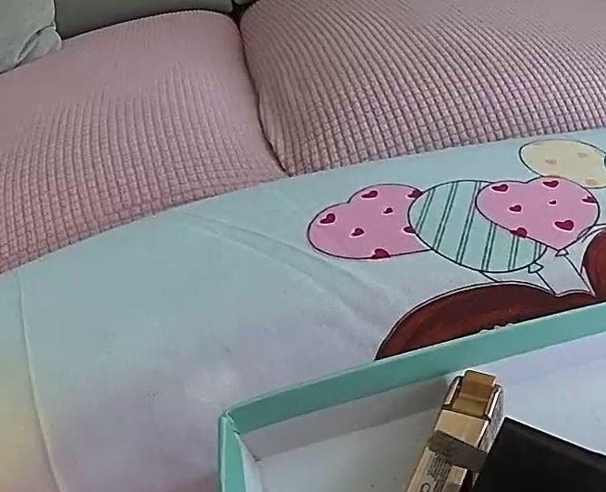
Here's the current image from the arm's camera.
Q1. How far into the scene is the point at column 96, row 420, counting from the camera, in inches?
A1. That's 8.1 in.

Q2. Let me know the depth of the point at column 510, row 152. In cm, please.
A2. About 30.9 cm.

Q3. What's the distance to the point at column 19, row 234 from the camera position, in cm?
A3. About 34.8 cm from the camera.

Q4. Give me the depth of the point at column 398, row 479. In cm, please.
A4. About 16.4 cm from the camera.

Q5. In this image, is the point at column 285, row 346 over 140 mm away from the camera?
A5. yes

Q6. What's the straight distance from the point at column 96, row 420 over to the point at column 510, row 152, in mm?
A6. Around 255 mm, point to point.

